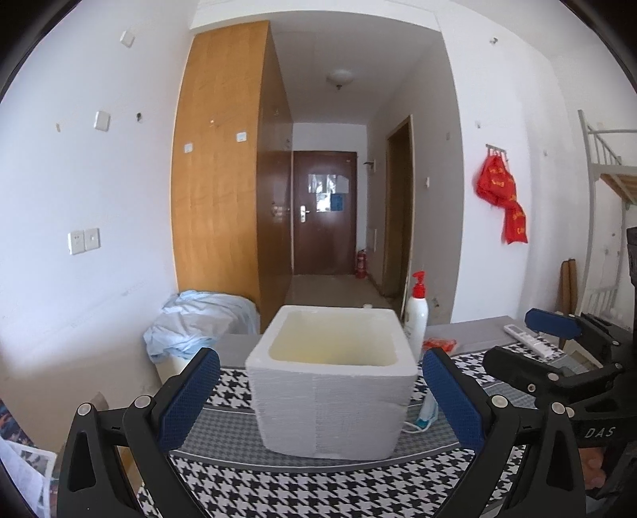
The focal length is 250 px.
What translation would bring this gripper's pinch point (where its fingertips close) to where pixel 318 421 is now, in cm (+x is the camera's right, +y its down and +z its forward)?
(-0.2, 12.9, 11.4)

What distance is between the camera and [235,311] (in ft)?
4.350

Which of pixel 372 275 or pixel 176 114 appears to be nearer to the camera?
pixel 176 114

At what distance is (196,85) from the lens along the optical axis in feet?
3.640

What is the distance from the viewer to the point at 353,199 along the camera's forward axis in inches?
149.96

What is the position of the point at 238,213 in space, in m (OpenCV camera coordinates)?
(-0.488, -0.379, 1.376)

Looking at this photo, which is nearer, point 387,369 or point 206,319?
point 387,369

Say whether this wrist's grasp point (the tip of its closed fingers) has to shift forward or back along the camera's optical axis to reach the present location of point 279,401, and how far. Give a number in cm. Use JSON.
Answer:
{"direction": "forward", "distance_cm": 11.1}

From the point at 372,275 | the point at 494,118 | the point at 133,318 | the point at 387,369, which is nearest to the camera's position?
the point at 387,369

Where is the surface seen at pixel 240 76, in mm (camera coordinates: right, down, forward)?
(-514, -1295, 1122)

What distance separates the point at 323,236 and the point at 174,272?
2.789 metres

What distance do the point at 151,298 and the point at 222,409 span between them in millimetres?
1128

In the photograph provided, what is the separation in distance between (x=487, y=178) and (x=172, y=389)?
1.675m

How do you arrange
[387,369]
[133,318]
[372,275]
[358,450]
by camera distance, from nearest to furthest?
1. [387,369]
2. [358,450]
3. [133,318]
4. [372,275]

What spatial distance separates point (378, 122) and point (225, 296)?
307.4 cm

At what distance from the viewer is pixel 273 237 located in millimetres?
2083

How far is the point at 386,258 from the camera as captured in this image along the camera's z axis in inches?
115.68

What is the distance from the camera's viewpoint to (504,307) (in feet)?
4.911

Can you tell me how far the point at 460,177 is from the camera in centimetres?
130.0

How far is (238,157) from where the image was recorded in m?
1.284

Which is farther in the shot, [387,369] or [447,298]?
[447,298]

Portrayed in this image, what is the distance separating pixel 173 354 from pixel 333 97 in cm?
317.3

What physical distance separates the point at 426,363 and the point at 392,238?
9.596 ft

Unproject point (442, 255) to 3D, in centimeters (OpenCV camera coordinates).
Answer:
(89.0, -16.0, 162.1)

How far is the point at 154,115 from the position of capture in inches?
37.02

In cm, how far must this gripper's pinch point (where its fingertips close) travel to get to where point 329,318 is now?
25.4

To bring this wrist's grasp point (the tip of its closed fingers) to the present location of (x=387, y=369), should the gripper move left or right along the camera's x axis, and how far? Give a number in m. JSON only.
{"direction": "right", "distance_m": 0.068}
